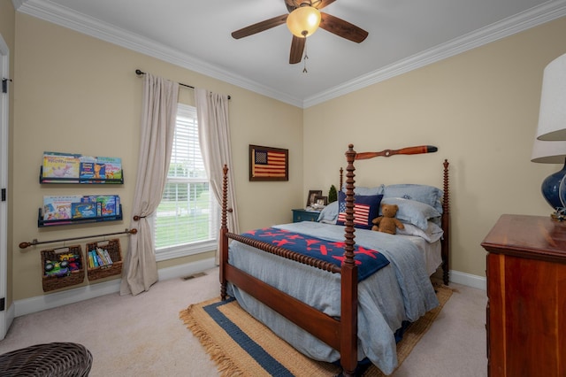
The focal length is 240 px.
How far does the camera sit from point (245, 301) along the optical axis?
214cm

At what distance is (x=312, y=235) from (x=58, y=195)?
8.10 feet

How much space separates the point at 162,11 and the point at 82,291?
2.89m

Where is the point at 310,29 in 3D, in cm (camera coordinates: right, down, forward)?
(21, -122, 183)

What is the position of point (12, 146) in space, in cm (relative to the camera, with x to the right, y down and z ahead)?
(-236, -37, 208)

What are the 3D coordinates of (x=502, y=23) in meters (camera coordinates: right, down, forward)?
(2.25, -1.69, 2.44)

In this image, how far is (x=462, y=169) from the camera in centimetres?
277

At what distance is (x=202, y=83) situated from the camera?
329 centimetres

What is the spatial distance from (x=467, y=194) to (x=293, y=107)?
3033 mm

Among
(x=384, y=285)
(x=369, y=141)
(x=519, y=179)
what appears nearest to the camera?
(x=384, y=285)

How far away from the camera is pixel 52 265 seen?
2.17 meters

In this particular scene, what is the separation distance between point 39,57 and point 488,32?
4.50 meters

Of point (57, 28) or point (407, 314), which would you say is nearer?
point (407, 314)

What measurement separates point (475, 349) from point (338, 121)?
3.29 m

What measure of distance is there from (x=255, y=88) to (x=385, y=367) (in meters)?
3.78

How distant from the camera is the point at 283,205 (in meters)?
4.28

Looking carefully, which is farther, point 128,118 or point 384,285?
point 128,118

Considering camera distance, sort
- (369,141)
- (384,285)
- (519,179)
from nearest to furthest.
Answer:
(384,285), (519,179), (369,141)

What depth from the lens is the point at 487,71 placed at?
2.61 m

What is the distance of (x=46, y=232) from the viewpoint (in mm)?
2246

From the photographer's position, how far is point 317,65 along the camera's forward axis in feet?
10.7

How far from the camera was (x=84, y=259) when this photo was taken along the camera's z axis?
2383 millimetres

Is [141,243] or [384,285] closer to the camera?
[384,285]
